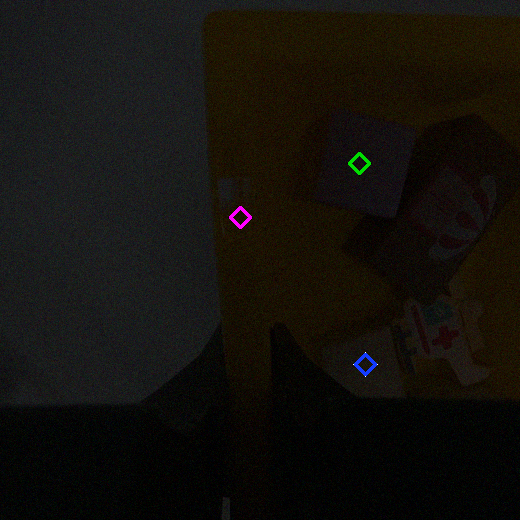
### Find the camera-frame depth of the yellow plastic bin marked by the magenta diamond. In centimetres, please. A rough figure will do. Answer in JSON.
{"answer_cm": 10}

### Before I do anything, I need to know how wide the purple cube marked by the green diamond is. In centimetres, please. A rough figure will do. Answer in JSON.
{"answer_cm": 3}

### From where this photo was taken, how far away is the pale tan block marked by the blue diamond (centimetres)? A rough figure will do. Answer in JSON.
{"answer_cm": 19}

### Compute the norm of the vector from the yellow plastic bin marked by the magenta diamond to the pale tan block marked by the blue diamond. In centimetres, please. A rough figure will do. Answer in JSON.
{"answer_cm": 12}

